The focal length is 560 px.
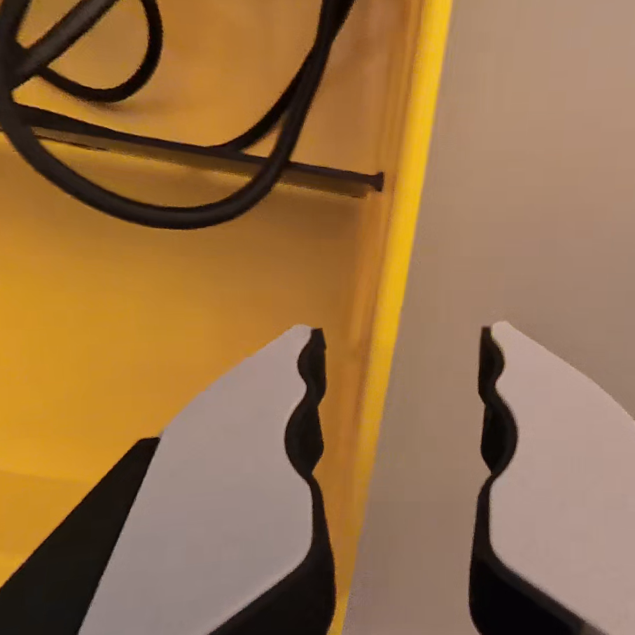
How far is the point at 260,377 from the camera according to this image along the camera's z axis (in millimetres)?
111

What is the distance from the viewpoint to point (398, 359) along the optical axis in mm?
218

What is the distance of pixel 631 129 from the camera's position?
193 mm

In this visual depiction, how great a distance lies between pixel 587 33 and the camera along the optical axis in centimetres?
19.2

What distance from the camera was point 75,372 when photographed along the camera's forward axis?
23.7 centimetres

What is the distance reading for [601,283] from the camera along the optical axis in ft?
0.658

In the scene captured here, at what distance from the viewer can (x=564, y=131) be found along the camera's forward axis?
0.647ft
